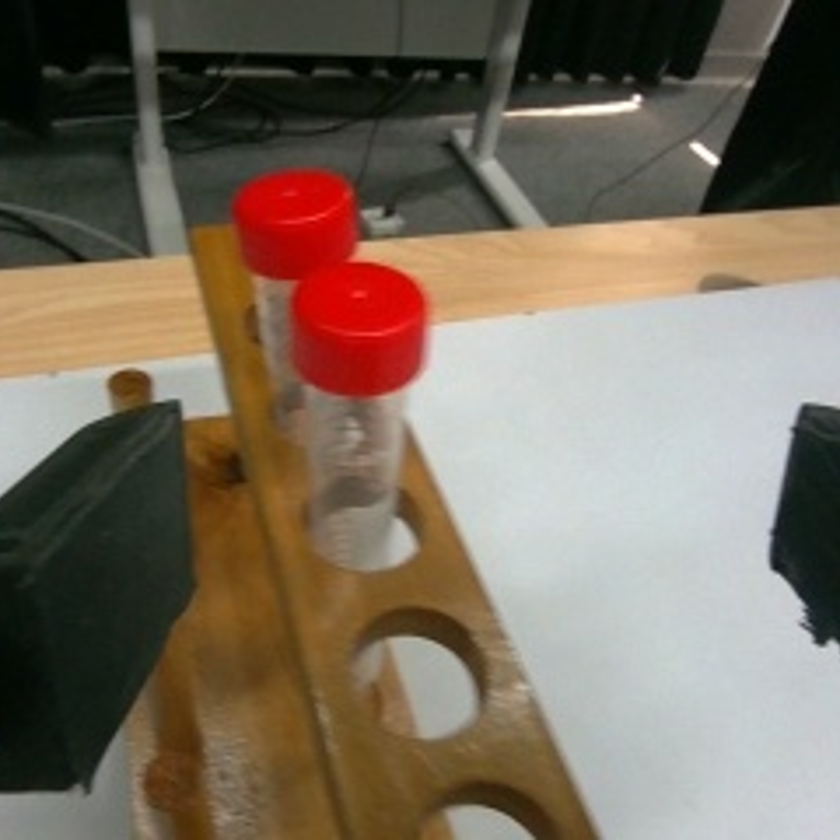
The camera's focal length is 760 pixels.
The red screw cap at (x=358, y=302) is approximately 0.019m in width.
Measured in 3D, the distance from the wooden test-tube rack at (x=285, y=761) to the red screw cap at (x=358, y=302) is 0.119m.
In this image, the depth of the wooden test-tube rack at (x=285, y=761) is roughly 0.177m.
